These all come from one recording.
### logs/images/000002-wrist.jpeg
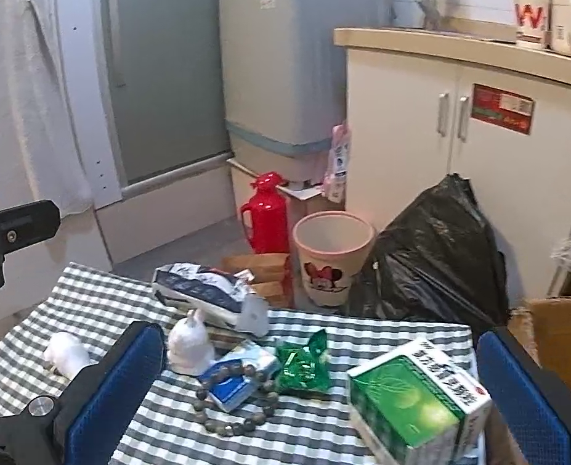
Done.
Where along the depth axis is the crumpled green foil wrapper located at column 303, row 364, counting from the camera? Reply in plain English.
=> Its depth is about 349mm.
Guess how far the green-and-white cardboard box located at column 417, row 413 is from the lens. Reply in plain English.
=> Around 236mm.
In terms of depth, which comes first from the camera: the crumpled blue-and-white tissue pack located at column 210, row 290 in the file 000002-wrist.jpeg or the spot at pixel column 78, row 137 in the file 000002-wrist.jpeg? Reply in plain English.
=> The crumpled blue-and-white tissue pack located at column 210, row 290 in the file 000002-wrist.jpeg, by the look of it.
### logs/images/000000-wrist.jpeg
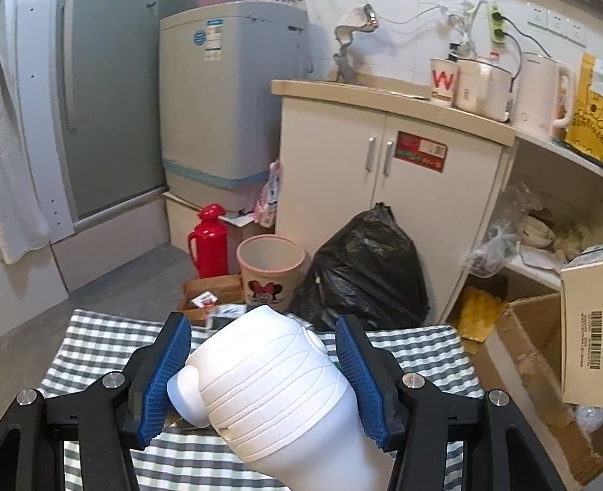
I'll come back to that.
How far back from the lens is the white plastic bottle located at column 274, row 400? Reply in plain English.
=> I'd estimate 72mm.
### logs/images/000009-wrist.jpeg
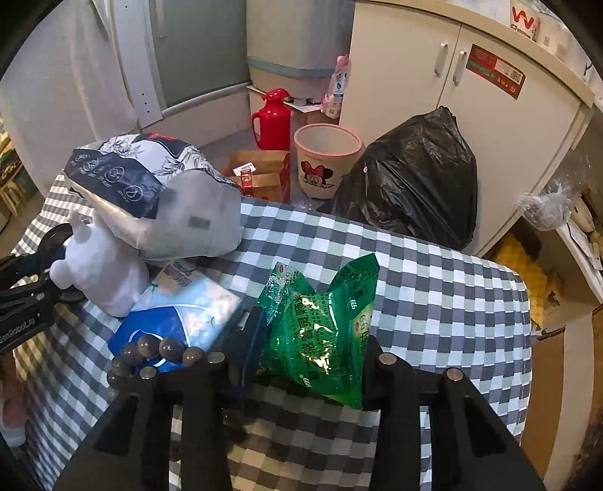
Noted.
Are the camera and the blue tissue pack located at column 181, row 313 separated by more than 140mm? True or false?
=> False.
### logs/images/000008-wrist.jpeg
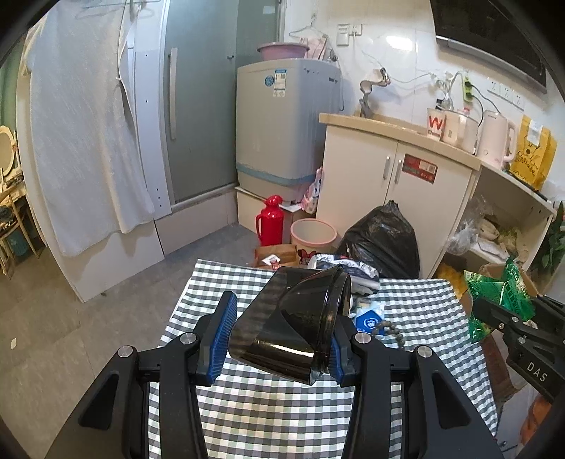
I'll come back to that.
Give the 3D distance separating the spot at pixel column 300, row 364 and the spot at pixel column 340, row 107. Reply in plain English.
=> Close to 1372mm.
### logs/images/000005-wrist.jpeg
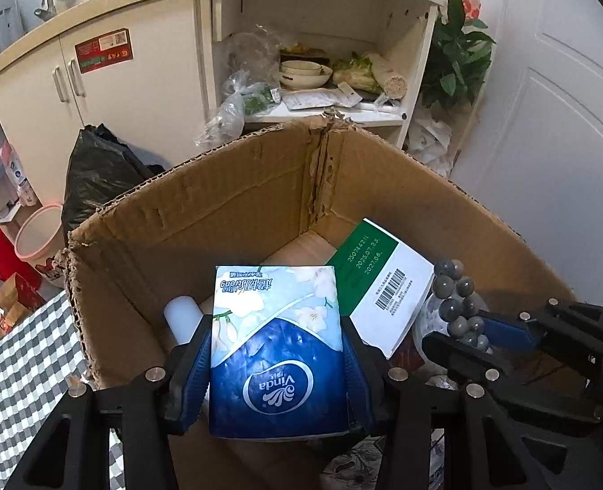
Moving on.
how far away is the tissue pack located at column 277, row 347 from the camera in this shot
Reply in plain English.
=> Somewhere near 97mm.
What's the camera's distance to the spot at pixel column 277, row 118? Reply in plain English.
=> Roughly 587mm from the viewpoint.
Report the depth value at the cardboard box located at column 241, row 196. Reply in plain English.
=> Approximately 203mm.
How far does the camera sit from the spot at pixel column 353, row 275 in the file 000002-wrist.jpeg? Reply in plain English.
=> It's 1069mm away.
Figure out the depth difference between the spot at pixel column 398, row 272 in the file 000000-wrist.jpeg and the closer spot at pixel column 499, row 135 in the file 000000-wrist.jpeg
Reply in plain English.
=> Looks like 197mm.
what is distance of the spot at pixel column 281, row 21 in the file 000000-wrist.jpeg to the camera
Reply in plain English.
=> Somewhere near 914mm.
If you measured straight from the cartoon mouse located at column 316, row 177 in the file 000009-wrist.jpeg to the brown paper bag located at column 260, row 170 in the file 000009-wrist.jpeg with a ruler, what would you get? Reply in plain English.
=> Best guess: 238mm.
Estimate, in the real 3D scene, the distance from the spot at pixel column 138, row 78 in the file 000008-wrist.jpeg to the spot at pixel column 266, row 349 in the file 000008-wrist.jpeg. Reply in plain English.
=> Straight line: 1169mm.
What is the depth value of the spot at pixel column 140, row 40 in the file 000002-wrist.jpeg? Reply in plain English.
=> Close to 1143mm.
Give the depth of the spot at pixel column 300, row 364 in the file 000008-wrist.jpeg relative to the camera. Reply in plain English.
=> Approximately 81mm.
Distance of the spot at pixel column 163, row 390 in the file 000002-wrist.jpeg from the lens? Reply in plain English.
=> Approximately 358mm.
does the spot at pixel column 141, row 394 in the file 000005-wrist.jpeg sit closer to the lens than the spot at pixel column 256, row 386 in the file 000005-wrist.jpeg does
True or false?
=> True.
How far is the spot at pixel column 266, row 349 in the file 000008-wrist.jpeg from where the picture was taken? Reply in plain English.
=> 88mm from the camera.
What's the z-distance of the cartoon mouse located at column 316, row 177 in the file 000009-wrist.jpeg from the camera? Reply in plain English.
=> I'd say 775mm.
